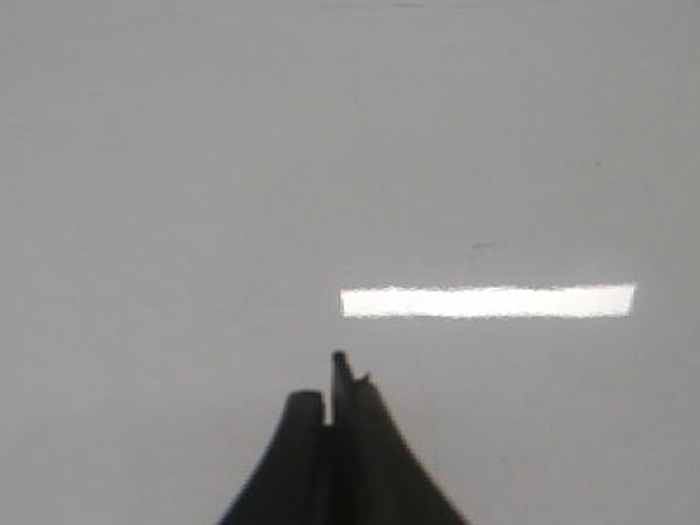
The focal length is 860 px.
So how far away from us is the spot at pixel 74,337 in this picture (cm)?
33.6 centimeters
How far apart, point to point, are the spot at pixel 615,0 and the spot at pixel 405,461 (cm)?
28.7 centimeters
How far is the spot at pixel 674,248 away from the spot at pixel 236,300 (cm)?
16.4 centimeters
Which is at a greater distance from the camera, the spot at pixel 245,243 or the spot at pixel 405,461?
the spot at pixel 245,243
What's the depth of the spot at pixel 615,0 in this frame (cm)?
33.4 centimeters
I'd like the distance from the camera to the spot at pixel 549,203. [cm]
32.6 centimeters
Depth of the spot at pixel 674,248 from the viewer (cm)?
32.0 centimeters
